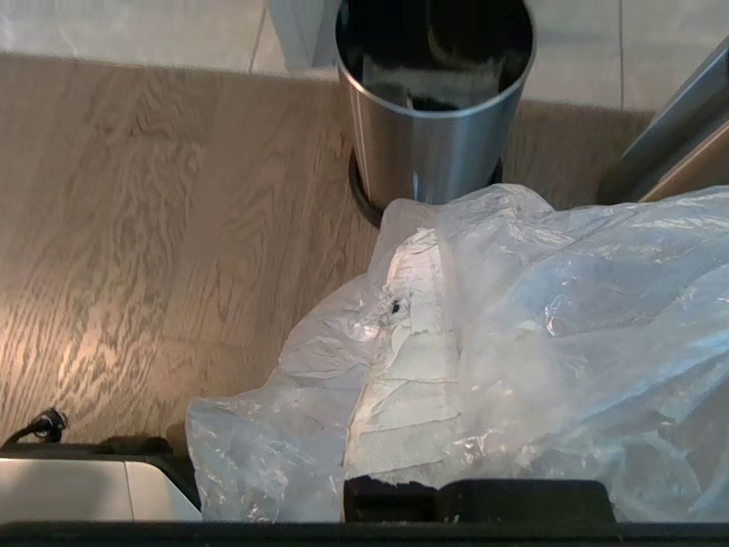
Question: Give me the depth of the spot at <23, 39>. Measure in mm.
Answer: ~908mm

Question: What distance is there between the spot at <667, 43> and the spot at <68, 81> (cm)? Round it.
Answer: ~103cm

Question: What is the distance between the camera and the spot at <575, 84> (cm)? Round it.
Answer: ~80cm

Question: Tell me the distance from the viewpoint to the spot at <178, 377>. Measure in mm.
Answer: ~716mm

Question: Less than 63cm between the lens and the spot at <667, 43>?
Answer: No

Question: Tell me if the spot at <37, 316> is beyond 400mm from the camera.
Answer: Yes

